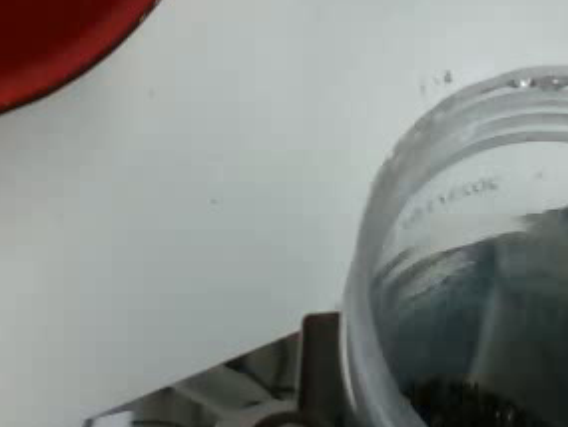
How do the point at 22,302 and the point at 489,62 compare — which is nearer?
the point at 22,302

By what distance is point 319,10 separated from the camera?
457 millimetres

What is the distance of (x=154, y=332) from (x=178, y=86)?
0.308 feet

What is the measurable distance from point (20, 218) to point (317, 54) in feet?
0.472

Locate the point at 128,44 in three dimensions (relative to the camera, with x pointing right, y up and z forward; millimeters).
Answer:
(-49, 54, 387)

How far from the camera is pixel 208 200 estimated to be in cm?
44.3

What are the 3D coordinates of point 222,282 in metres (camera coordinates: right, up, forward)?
(-0.024, -0.027, 0.467)

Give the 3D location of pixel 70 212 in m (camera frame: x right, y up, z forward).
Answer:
(-0.069, 0.000, 0.392)

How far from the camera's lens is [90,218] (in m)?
0.400

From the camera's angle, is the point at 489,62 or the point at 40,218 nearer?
the point at 40,218

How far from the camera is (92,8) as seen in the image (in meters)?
0.297

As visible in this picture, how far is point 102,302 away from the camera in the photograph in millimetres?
418

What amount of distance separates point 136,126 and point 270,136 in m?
0.072

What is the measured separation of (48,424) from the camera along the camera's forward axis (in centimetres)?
41.6

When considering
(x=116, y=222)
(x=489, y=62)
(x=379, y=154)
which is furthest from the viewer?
(x=489, y=62)

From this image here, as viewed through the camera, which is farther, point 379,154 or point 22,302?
point 379,154

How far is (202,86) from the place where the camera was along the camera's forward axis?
42.1 centimetres

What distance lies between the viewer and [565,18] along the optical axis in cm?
62.2

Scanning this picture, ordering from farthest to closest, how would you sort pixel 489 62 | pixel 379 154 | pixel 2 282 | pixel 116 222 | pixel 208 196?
pixel 489 62, pixel 379 154, pixel 208 196, pixel 116 222, pixel 2 282

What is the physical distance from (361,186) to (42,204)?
180mm

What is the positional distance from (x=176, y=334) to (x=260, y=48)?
111 millimetres

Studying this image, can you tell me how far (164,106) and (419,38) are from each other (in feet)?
0.499

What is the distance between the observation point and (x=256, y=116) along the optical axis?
44.9 cm
